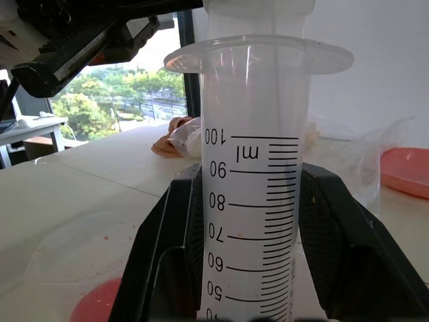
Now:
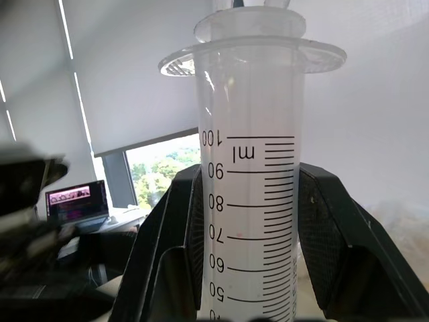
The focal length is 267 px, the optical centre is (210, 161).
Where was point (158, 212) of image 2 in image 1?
on the gripper
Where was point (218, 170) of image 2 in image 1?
moved
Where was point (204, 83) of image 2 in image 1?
moved
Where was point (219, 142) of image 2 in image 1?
moved
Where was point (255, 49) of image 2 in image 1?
moved
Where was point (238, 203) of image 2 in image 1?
moved
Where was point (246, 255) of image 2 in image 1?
moved
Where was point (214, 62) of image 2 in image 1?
moved
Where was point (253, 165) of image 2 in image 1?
moved
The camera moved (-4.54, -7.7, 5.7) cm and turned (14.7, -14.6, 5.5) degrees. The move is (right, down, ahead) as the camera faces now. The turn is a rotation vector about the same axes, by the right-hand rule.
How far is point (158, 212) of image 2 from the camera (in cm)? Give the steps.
Match in image 1: it moves with the camera, so can't triangulate
Depth by eye ≈ 7.1 cm
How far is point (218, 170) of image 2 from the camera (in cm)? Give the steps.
Match in image 1: it moved, so can't triangulate
Depth by eye ≈ 8.3 cm
